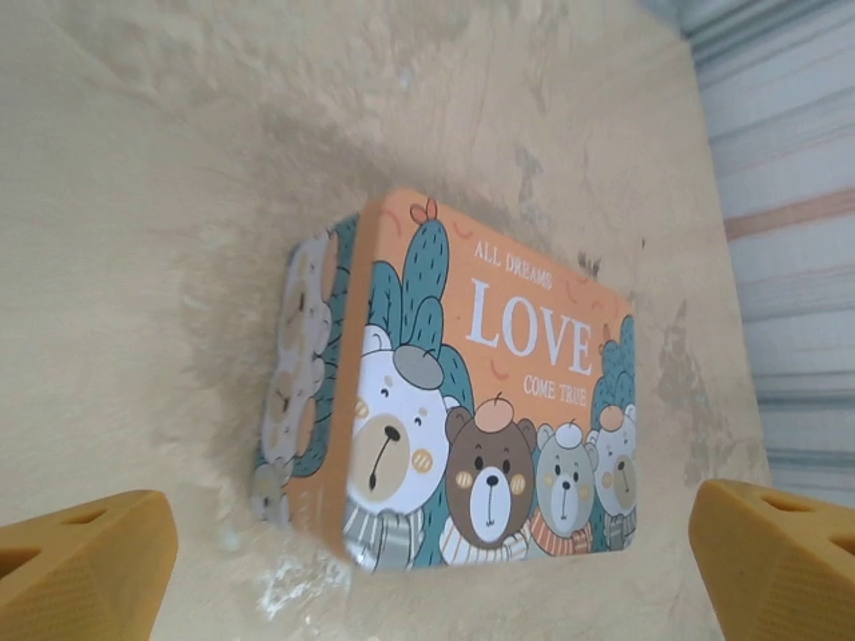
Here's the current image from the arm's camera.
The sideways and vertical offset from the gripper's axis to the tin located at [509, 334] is 1.3 in to the right and 1.1 in down.
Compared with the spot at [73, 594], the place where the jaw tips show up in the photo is higher.
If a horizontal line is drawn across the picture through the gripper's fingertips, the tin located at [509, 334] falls above it.
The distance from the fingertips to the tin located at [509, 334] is 5.0 in.
